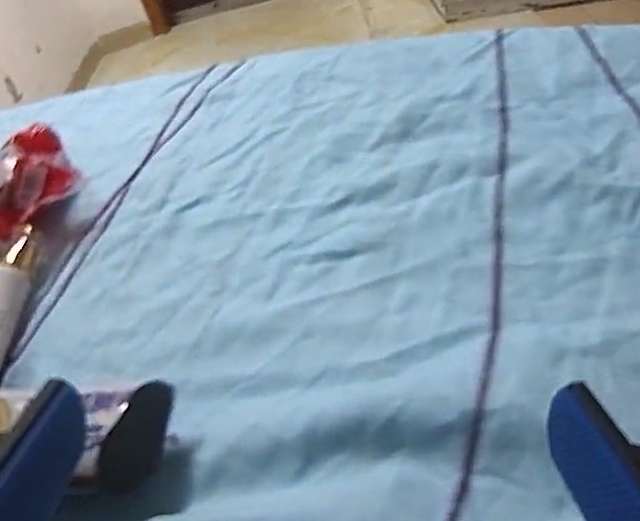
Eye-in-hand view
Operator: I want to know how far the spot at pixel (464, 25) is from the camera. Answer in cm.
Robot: 185.7 cm
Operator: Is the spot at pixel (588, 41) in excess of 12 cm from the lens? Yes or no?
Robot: Yes
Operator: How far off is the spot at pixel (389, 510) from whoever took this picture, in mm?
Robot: 133 mm
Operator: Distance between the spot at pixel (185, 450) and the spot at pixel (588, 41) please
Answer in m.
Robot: 0.254 m
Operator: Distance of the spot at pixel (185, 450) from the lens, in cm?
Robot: 15.7 cm
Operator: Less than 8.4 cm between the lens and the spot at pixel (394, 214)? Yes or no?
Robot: No
